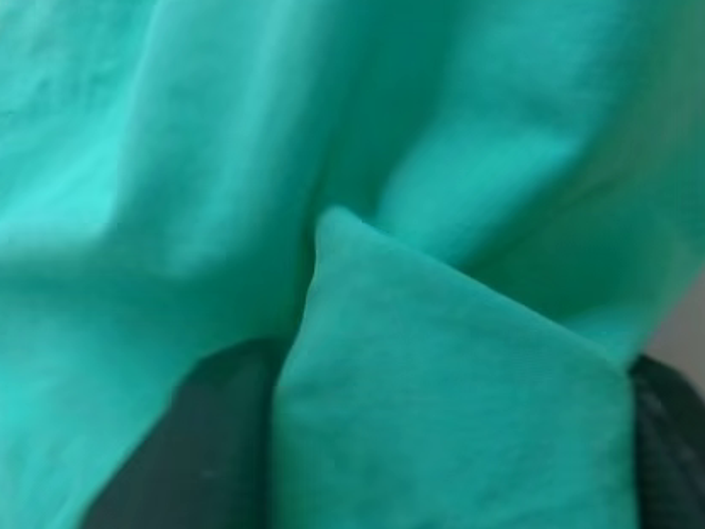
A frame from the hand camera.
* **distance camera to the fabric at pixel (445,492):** 68 millimetres
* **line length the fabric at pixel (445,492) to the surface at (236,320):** 35 millimetres
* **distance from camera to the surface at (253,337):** 87 millimetres
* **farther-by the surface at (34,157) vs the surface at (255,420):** 57 millimetres
